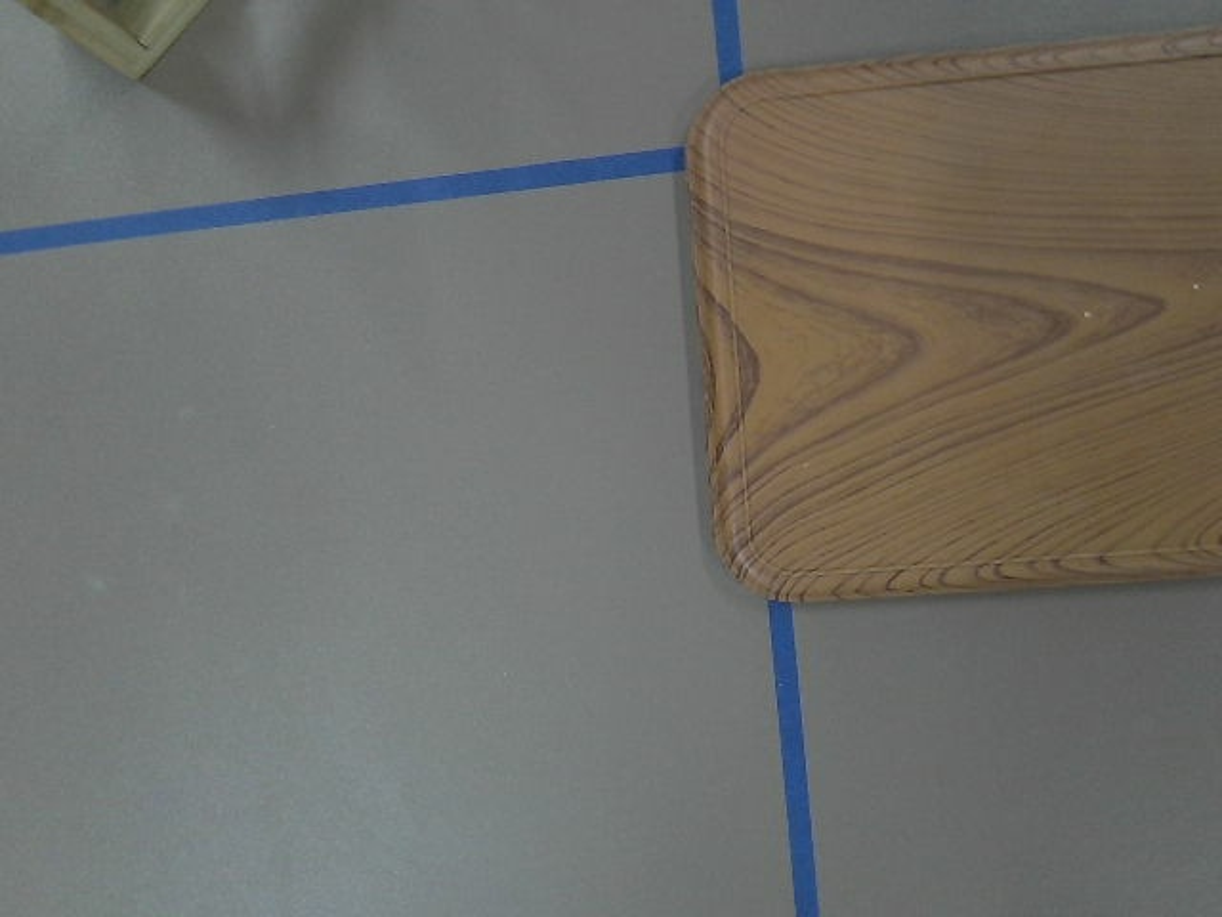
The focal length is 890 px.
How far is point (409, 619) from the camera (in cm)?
39.5
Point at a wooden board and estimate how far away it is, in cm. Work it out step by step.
Position in the image: (961, 249)
Edge pixels: (952, 56), (988, 586)
Apparent span = √((988 − 952)² + (586 − 56)²) = 531 px
True span ≈ 21.4 cm
Depth = focal length × true span / apparent span = 890 × 21.4 / 531 = 35.9 cm
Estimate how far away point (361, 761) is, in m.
0.399
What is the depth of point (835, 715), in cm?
38.1
